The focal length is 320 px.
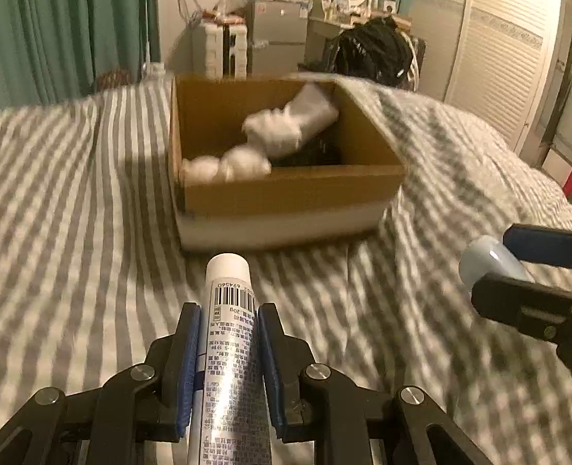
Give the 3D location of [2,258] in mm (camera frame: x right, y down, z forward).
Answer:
(-202, 19, 158)

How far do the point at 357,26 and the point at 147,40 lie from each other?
1.424 meters

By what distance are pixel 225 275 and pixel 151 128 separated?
36.8 cm

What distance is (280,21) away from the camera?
5.576ft

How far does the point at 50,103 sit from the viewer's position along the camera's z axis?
1.602 metres

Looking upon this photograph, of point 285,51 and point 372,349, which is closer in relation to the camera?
point 372,349

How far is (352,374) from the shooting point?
0.784ft

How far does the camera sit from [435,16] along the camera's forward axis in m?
2.105

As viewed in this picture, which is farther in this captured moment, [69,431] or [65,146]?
[65,146]

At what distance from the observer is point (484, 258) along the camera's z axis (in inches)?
4.48

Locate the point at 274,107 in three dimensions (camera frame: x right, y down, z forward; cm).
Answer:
(-1.0, -16.5, 39.5)

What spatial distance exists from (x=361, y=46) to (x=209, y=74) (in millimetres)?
933

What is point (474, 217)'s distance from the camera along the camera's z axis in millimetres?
293

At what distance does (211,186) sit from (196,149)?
20.1 centimetres

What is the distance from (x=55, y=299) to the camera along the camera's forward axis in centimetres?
17.2

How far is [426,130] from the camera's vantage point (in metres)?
0.487

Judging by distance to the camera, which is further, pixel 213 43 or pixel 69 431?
pixel 213 43

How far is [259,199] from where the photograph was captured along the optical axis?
0.830 feet

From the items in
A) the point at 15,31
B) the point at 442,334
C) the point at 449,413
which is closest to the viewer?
the point at 449,413

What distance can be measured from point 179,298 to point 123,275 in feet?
0.164

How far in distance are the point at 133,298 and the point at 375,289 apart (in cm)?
23.3

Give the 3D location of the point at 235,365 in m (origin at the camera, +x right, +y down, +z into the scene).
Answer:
(-0.015, 0.042, 0.093)

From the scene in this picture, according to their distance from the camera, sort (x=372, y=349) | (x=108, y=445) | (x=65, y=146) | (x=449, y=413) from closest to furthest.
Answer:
(x=108, y=445) < (x=449, y=413) < (x=372, y=349) < (x=65, y=146)
